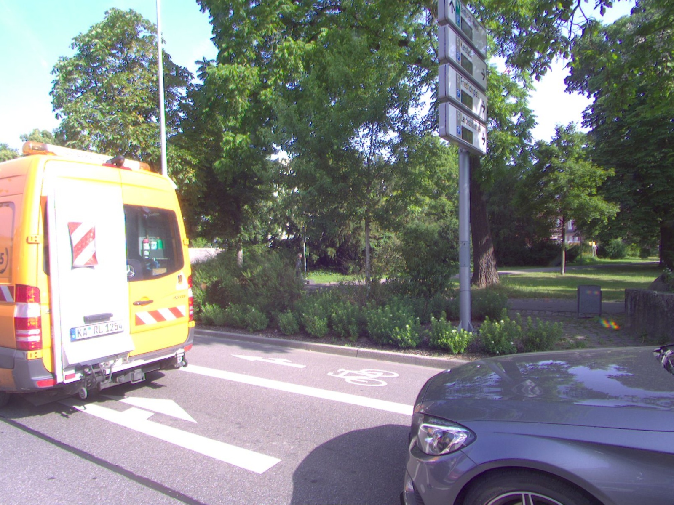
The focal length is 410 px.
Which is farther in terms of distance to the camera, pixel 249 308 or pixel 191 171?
pixel 191 171

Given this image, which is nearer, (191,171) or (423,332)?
(423,332)

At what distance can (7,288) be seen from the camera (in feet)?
12.6

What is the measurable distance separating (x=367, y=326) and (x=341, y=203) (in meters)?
3.16

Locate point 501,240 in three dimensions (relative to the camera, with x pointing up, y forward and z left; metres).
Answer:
(1.01, 36.86, -14.54)

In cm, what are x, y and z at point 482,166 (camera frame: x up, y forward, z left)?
(272, 1378, -480)

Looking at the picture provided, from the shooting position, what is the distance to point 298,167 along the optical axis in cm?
863

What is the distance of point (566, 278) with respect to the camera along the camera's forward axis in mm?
23652

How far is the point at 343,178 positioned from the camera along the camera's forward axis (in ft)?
31.9

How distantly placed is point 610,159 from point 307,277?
2934cm

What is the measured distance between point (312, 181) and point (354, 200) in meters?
1.40

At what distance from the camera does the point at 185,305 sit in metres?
5.01

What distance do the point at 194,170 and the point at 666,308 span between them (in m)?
12.5

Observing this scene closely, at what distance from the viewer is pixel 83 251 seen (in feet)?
13.0

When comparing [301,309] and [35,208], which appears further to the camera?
[301,309]

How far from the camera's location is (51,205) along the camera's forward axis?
3754 millimetres

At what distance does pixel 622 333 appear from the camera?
24.3 ft

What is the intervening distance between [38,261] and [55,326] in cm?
60

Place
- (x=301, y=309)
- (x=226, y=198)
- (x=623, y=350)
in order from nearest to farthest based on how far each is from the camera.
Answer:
(x=623, y=350) → (x=301, y=309) → (x=226, y=198)

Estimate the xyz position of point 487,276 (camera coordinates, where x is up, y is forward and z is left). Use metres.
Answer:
(-0.87, 15.70, -5.67)

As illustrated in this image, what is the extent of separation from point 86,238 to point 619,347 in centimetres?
745

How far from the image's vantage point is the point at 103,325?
13.6 feet

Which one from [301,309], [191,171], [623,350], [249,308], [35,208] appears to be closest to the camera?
[35,208]
